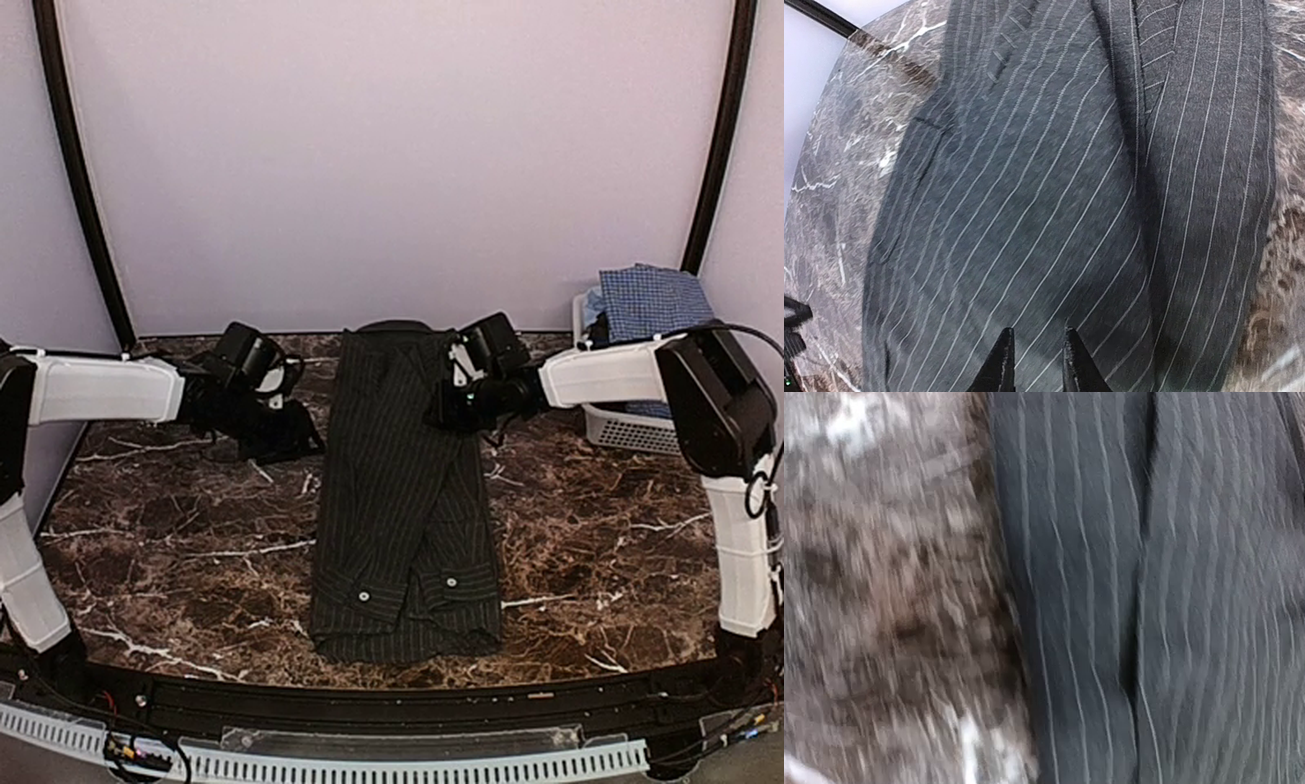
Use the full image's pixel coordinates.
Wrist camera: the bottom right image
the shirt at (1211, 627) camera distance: 6.9 in.
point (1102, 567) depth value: 5.8 in.
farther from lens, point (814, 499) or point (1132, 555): Point (1132, 555).
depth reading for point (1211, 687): 6.8 in.
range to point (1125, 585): 6.2 in.
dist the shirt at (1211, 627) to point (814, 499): 7.0 in.
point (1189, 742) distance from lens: 6.6 in.
